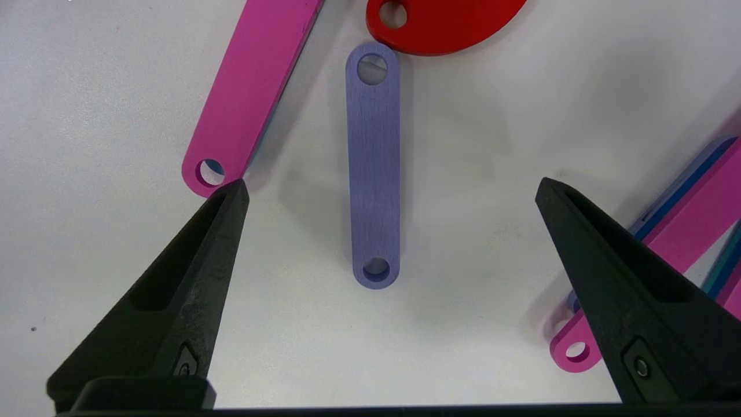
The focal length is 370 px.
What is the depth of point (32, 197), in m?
0.137
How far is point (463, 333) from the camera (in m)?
0.157
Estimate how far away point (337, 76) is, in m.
0.130
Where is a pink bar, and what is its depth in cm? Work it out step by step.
Location: (276, 22)
Endpoints: (216, 77), (276, 104)
Span in pixels = √((276 − 216)² + (104 − 77)²) = 66 px
Real span ≈ 2.1 cm
Depth = focal length × real span / span in pixels = 370 × 2.1 / 66 = 11.8 cm
